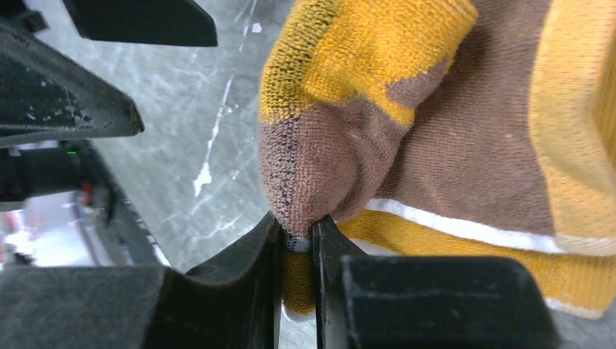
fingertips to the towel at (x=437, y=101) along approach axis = 2 cm.
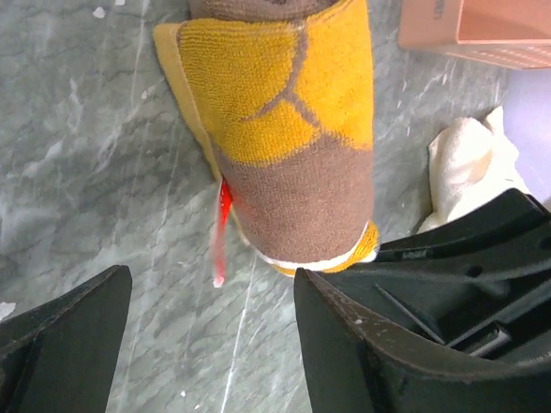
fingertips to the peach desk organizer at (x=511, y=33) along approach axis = 21 cm.
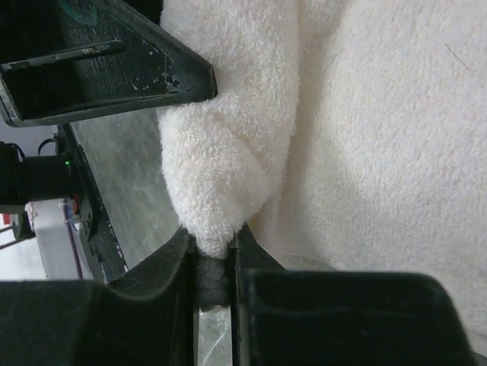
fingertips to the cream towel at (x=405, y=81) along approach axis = 2 cm.
